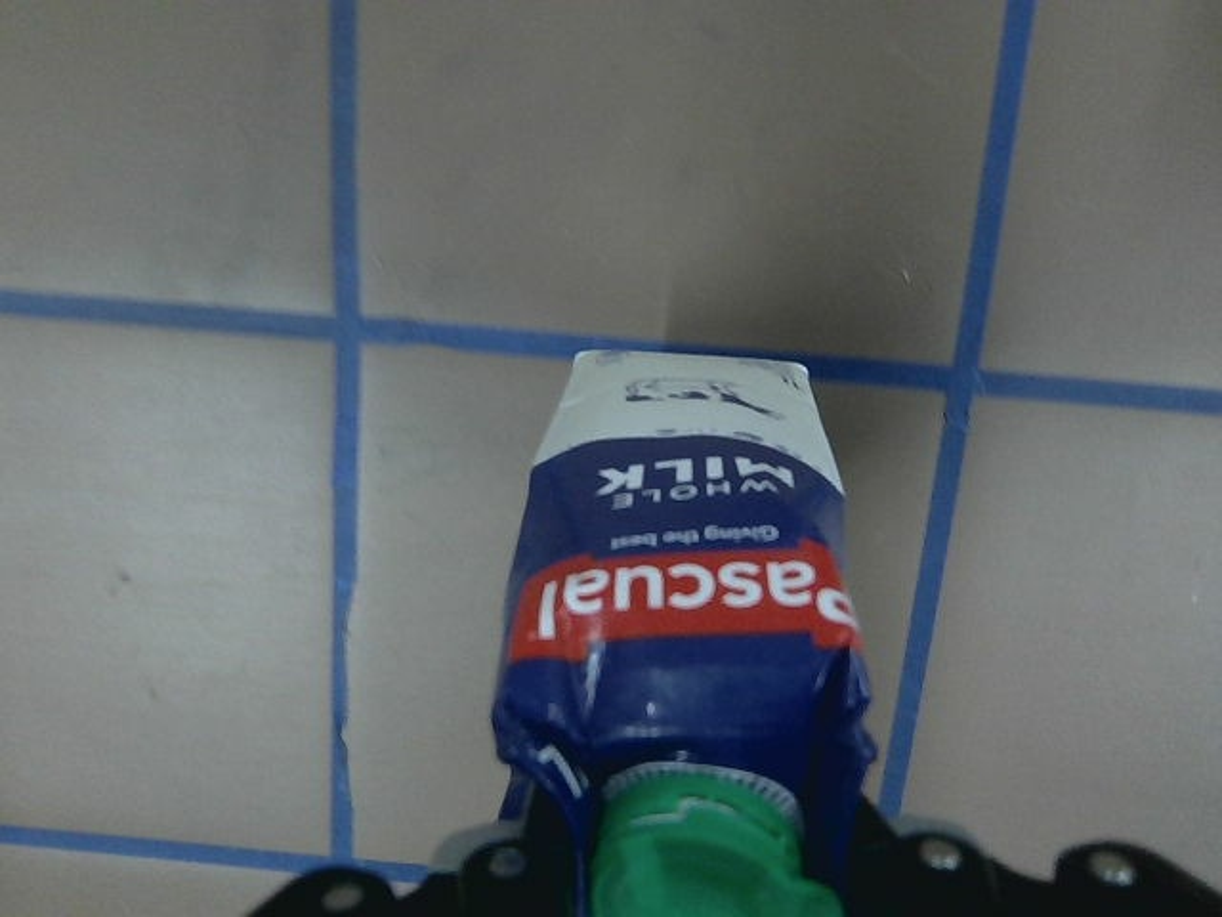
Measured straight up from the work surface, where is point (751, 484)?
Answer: About 17.3 centimetres
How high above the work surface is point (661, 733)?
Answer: About 21.7 centimetres
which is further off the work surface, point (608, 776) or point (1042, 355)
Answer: Point (608, 776)
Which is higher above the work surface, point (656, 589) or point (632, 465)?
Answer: Point (656, 589)
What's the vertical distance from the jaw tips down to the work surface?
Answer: About 19.9 centimetres
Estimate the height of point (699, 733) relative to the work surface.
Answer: About 21.6 centimetres
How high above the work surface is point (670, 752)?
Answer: About 21.7 centimetres
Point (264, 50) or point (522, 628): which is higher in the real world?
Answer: Point (522, 628)
